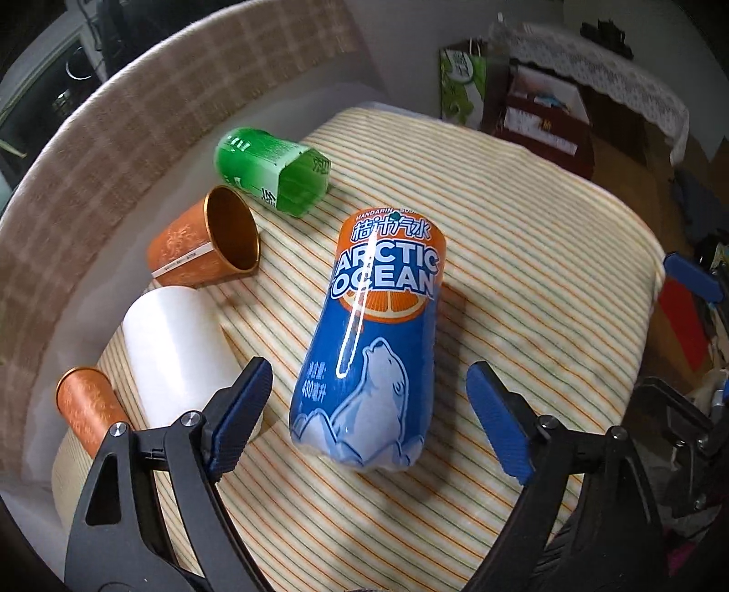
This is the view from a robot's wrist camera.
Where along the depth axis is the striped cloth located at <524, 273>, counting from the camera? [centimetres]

17.8 centimetres or so.

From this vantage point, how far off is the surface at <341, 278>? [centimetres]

I'd estimate 13.3 centimetres.

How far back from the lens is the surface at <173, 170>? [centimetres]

It's about 23.1 centimetres away.

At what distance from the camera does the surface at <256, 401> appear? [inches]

Close to 3.7 inches.

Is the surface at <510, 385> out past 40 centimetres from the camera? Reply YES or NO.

NO

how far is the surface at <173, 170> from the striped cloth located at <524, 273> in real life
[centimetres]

34.4 centimetres

